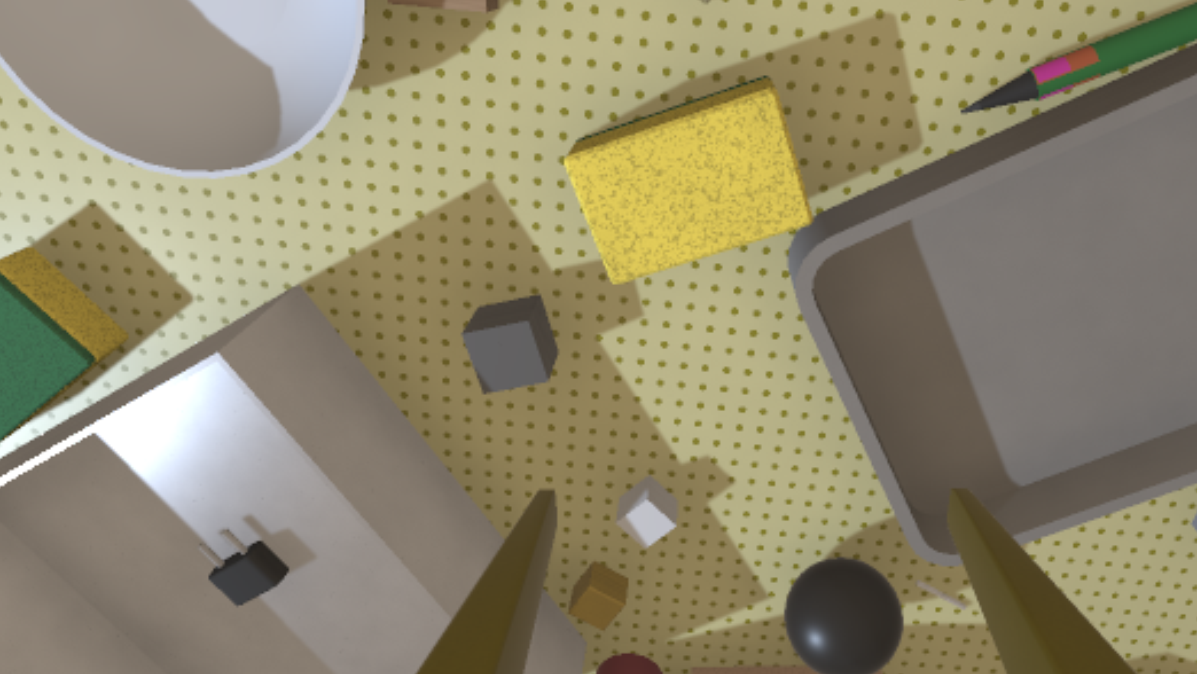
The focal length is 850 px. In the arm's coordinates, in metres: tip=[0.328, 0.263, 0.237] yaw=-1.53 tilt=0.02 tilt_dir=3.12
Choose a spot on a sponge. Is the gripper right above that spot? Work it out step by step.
Sponge: pixel (689, 182)
Spot straight below the gripper: (724, 198)
Error right in the image ≈ -0.015 m
Error up in the image ≈ 0.008 m
Image right, in the arm's axes = (cos(yaw), sin(yaw)) = (cos(-1.53), sin(-1.53)) = (0.041, -0.999)
Image up, in the arm's axes = (-sin(yaw), cos(yaw)) = (0.999, 0.041)
Move = error right × image right + error up × image up = -0.015 × (0.041, -0.999) + 0.008 × (0.999, 0.041) = (0.007, 0.015) m
Goal = tip + move = (0.328, 0.263) + (0.007, 0.015) = (0.335, 0.278) m
Length of the move = √(0.007² + 0.015²) = 0.017 m
Lined up (within 0.02 m)? 0.017 < 0.02, so yes
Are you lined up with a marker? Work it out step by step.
Marker: pixel (1127, 46)
Spot straight below the gripper: (724, 198)
Error right in the image ≈ 0.177 m
Error up in the image ≈ 0.060 m
Image right, in the arm's axes = (cos(yaw), sin(yaw)) = (cos(-1.53), sin(-1.53)) = (0.041, -0.999)
Image up, in the arm's axes = (-sin(yaw), cos(yaw)) = (0.999, 0.041)
Move = error right × image right + error up × image up = 0.177 × (0.041, -0.999) + 0.060 × (0.999, 0.041) = (0.067, -0.174) m
Goal = tip + move = (0.328, 0.263) + (0.067, -0.174) = (0.395, 0.089) m
Length of the move = √(0.067² + (-0.174)²) = 0.186 m
Lined up (within 0.02 m)? 0.186 ≥ 0.02, so no
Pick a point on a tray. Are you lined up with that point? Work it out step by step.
Tray: pixel (1104, 294)
Spot straight below the gripper: (724, 198)
Error right in the image ≈ 0.195 m
Error up in the image ≈ -0.062 m
Image right, in the arm's axes = (cos(yaw), sin(yaw)) = (cos(-1.53), sin(-1.53)) = (0.041, -0.999)
Image up, in the arm's axes = (-sin(yaw), cos(yaw)) = (0.999, 0.041)
Move = error right × image right + error up × image up = 0.195 × (0.041, -0.999) + (-0.062) × (0.999, 0.041) = (-0.054, -0.197) m
Goal = tip + move = (0.328, 0.263) + (-0.054, -0.197) = (0.274, 0.066) m
Length of the move = √((-0.054)² + (-0.197)²) = 0.204 m
Lined up (within 0.02 m)? 0.204 ≥ 0.02, so no
